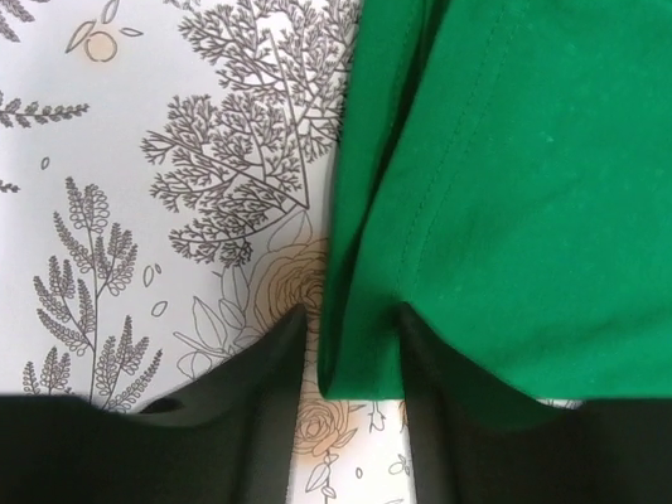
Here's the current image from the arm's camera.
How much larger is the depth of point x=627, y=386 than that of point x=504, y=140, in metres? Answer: 0.028
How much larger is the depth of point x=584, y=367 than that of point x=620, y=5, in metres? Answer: 0.030
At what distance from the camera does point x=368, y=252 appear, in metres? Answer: 0.145
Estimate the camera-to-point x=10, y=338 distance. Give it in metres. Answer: 0.140
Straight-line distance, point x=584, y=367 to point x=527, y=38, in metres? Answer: 0.110
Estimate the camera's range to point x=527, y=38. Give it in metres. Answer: 0.136
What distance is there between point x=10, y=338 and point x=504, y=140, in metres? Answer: 0.152
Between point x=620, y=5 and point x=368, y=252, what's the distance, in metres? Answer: 0.103
